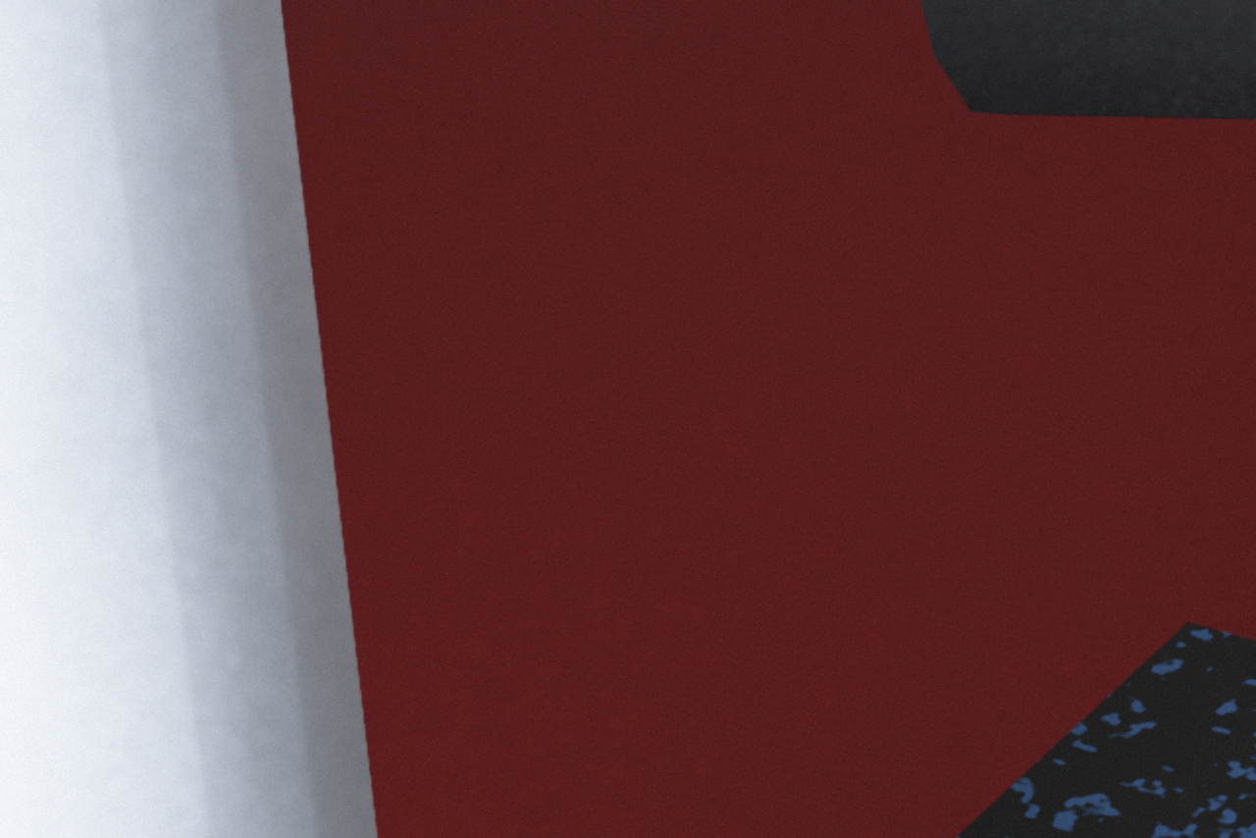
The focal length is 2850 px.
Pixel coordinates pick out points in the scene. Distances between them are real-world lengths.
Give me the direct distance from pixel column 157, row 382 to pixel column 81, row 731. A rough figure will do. roughly 0.05 meters
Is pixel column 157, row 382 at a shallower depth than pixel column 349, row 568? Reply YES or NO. YES
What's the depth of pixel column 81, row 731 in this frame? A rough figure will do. roughly 0.38 meters
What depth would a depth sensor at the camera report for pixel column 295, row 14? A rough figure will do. roughly 3.75 meters
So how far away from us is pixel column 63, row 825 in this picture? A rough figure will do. roughly 0.38 meters
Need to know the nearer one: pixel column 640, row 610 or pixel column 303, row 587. pixel column 303, row 587
